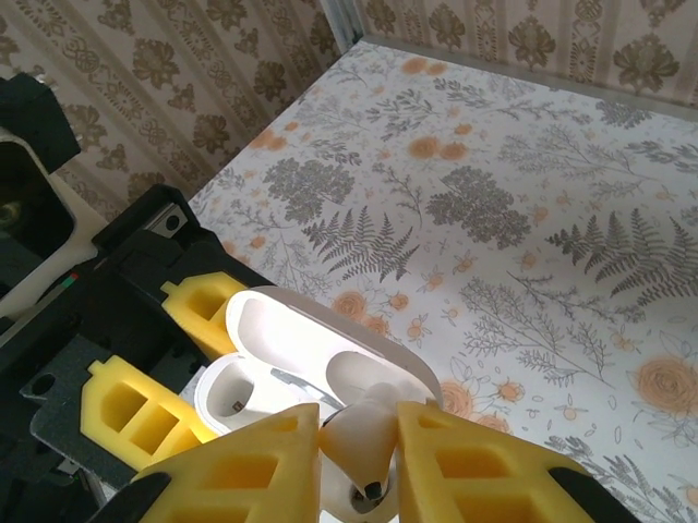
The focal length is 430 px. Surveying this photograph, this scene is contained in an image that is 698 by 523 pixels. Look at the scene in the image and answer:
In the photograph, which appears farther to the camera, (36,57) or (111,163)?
(111,163)

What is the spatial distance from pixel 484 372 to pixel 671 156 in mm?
298

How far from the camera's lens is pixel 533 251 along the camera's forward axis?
42.9 centimetres

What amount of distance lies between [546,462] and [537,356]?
0.344m

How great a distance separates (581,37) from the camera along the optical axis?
0.507m

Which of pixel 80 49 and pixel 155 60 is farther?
pixel 155 60

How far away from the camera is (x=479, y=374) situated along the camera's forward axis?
38.5 centimetres

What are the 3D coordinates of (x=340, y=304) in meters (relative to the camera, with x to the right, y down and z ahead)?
(-0.013, 0.048, 0.475)

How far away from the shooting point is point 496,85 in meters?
0.572

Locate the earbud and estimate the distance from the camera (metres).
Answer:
(354, 447), 0.082 metres

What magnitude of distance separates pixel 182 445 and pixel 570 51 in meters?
0.612

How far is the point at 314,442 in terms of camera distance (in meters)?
0.075

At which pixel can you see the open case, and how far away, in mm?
(284, 354), 112 mm

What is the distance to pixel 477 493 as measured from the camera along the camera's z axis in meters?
0.058

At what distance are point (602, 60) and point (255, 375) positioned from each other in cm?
58.1

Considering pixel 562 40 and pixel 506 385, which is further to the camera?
pixel 562 40

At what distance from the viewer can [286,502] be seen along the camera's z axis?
0.056 metres

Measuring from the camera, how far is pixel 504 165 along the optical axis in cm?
49.7

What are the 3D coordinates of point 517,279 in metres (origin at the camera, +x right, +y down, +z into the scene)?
(0.163, 0.018, 0.419)
